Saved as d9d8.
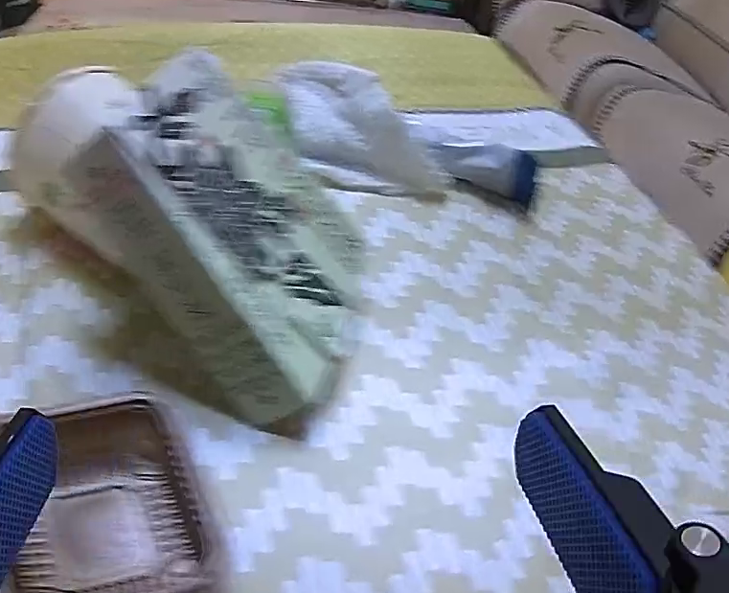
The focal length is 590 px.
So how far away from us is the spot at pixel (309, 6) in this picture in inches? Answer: About 88.5 in.
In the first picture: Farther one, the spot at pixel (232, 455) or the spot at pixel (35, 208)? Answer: The spot at pixel (35, 208) is further.
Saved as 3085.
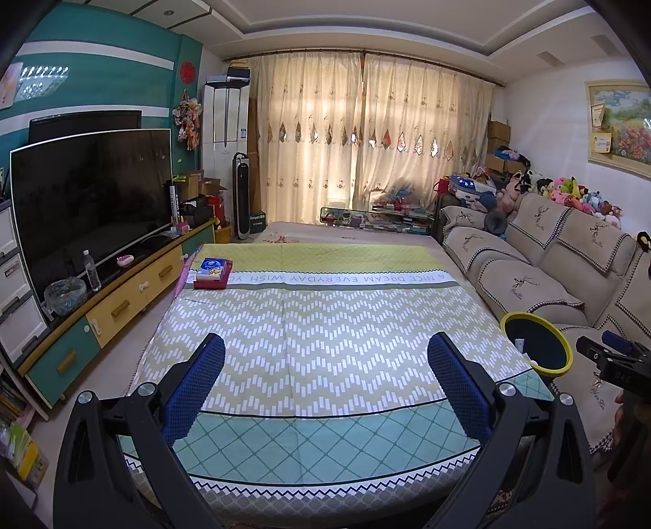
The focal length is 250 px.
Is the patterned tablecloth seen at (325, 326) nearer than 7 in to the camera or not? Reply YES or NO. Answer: NO
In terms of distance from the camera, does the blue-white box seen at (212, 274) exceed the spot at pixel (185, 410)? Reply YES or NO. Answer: YES
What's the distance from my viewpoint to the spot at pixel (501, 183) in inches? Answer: Depth: 84.9 in.
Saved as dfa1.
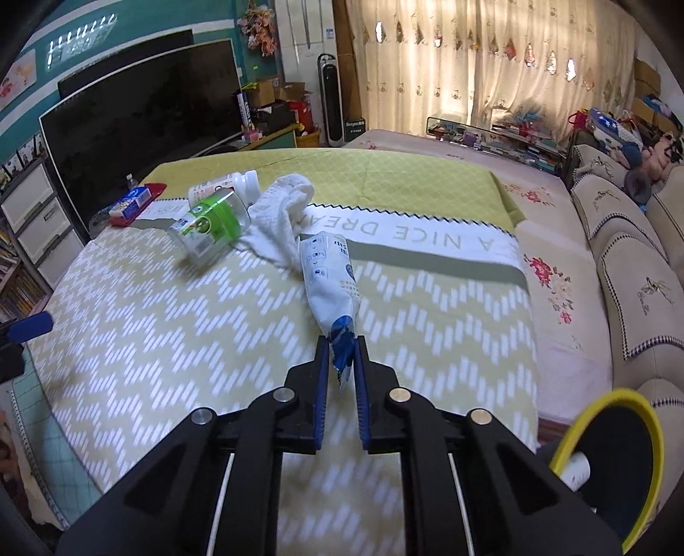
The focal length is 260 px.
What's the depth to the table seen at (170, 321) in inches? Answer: Approximately 7.6 in.
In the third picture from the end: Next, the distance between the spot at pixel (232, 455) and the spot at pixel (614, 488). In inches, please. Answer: That's roughly 5.8 in.
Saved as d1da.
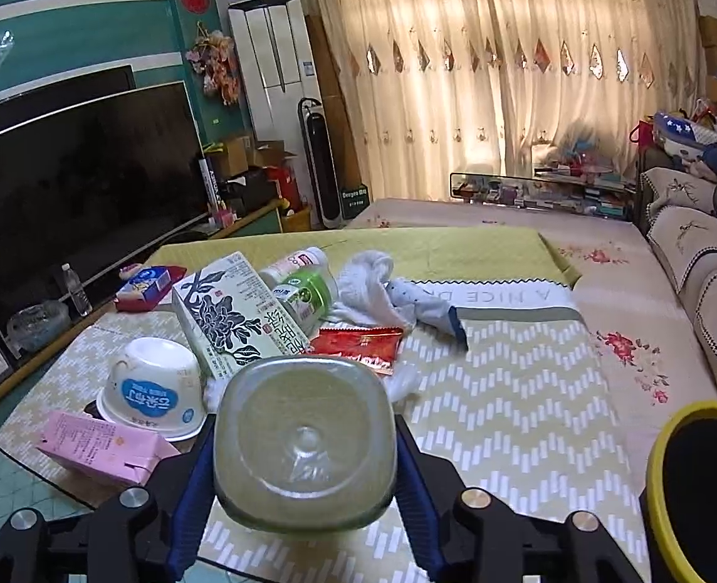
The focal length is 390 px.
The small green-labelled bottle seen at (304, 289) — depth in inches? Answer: The depth is 14.8 in.
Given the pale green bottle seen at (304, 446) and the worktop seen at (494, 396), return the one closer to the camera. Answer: Should be the pale green bottle.
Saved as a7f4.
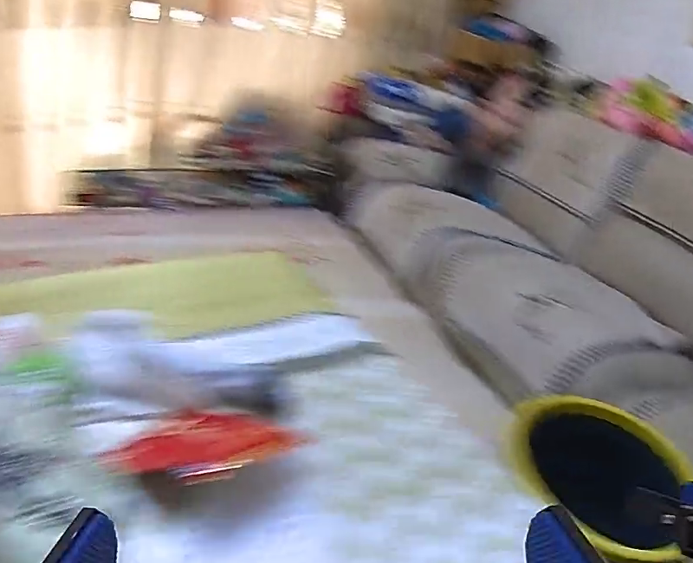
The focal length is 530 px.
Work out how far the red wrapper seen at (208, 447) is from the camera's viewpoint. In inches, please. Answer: Around 11.8 in.
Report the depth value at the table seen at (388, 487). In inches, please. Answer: The depth is 13.3 in.
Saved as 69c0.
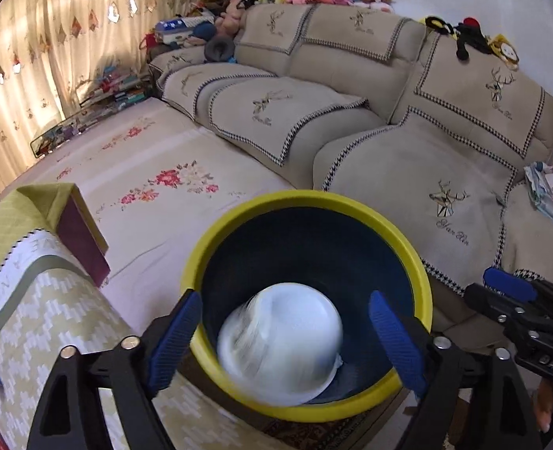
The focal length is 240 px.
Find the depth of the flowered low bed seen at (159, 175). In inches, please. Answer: Maybe 41.8 in.
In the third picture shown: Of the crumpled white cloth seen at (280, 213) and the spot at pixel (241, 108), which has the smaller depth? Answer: That's the crumpled white cloth seen at (280, 213).
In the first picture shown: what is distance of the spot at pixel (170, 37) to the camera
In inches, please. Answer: It's 15.8 in away.
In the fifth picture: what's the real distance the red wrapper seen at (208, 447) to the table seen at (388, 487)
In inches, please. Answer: Around 4.9 in, point to point.
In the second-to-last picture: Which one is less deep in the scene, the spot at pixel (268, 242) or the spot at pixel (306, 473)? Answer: It's the spot at pixel (306, 473).
